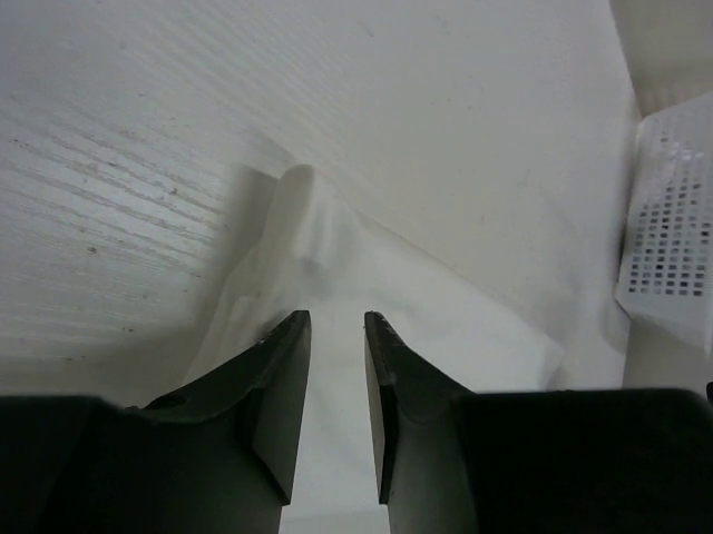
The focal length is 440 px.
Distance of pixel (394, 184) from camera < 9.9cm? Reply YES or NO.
NO
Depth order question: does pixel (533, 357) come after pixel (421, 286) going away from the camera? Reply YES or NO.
YES
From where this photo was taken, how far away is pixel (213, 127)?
About 13.8cm
